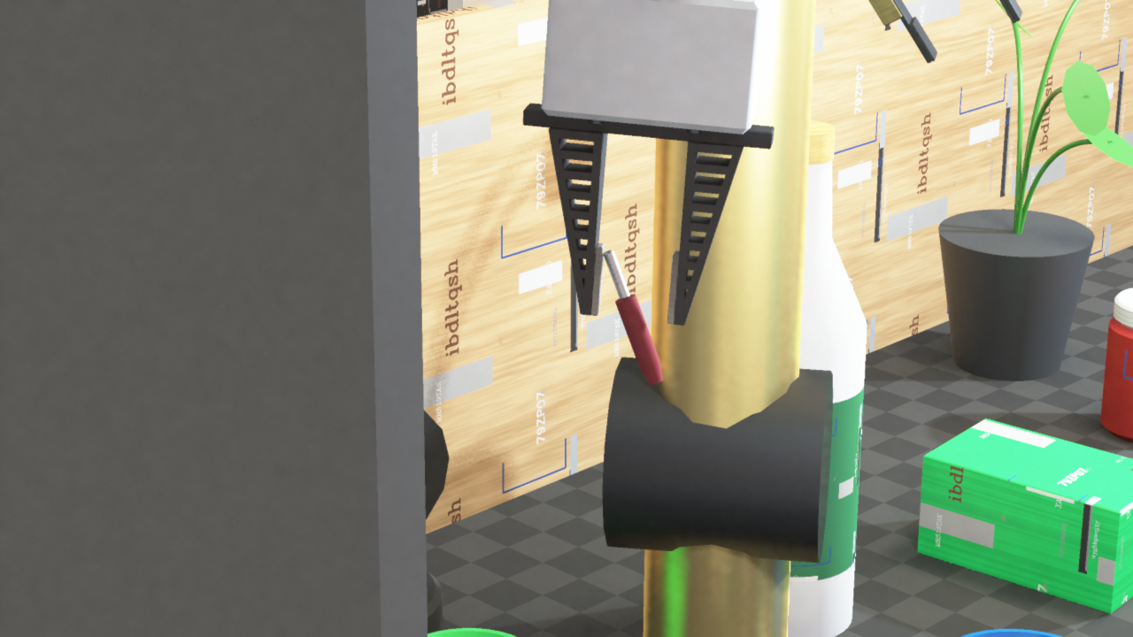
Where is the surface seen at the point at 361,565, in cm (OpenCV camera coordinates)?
(-6.6, 7.9, 77.2)

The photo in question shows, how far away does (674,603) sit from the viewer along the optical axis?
1229 millimetres

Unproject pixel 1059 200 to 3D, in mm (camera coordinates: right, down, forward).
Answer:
(529, -127, 2584)

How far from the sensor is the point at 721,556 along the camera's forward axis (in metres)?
1.211

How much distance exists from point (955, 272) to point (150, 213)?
106.1cm

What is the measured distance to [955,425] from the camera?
1713 millimetres

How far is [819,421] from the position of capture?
1.183 meters

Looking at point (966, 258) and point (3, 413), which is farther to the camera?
point (966, 258)

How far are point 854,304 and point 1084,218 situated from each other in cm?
134.1

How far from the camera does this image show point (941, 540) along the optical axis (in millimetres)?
1502

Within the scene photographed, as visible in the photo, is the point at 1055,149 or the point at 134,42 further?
the point at 1055,149

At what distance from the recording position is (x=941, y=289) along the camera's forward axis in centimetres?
246.4

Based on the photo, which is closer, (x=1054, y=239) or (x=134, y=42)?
(x=134, y=42)

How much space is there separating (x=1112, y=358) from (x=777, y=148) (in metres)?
0.601

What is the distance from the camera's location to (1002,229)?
180.0cm

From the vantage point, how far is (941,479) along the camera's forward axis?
1.489m

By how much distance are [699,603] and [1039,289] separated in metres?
0.623

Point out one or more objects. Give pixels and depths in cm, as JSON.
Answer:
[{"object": "box", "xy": [1031, 513], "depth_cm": 145.4}]
